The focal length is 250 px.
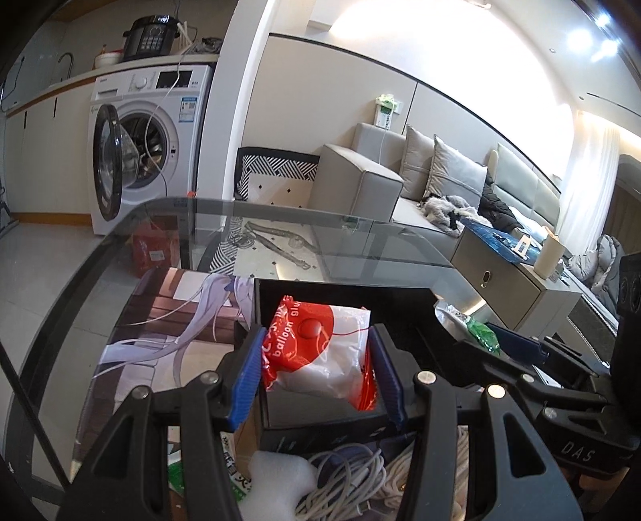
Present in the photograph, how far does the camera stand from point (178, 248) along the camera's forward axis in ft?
1.046

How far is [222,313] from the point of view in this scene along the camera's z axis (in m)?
0.243

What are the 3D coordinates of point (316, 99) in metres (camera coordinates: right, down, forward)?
(-0.014, -1.032, 1.276)

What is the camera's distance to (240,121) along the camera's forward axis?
1050 mm

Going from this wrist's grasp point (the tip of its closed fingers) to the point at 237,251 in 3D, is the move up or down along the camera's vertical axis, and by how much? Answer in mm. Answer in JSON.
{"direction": "up", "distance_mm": 57}

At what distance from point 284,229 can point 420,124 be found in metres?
1.545

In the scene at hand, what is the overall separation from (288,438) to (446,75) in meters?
2.129

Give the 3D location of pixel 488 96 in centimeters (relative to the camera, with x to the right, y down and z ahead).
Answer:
(143.3, -143.2, 132.3)

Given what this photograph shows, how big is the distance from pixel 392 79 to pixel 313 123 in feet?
2.095

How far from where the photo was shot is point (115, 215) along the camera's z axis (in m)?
0.658

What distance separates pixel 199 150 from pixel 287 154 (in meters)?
0.670

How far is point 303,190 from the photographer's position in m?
1.605

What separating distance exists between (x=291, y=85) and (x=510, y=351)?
1.609m

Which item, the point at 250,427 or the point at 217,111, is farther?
the point at 217,111

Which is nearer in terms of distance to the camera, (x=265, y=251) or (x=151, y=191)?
(x=265, y=251)

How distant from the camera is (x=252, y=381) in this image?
0.290 ft

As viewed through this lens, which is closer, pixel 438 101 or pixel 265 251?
pixel 265 251

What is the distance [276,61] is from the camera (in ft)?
3.559

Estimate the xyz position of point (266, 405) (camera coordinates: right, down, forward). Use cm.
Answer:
(-2.7, 7.0, 10.8)

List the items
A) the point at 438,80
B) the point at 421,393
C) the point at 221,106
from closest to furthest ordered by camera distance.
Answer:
1. the point at 421,393
2. the point at 221,106
3. the point at 438,80

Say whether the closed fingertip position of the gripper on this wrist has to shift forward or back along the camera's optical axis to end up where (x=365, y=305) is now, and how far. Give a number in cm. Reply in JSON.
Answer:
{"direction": "forward", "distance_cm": 9.6}

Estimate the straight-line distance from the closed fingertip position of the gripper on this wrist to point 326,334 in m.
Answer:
0.016

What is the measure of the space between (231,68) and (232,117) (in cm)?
22.2

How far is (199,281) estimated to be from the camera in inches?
10.69

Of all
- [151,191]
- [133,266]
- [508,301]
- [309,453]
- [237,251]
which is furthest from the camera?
[151,191]

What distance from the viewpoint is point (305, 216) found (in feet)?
1.764

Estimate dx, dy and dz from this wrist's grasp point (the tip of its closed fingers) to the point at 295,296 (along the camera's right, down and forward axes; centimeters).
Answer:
(-2.0, -1.0, 7.2)
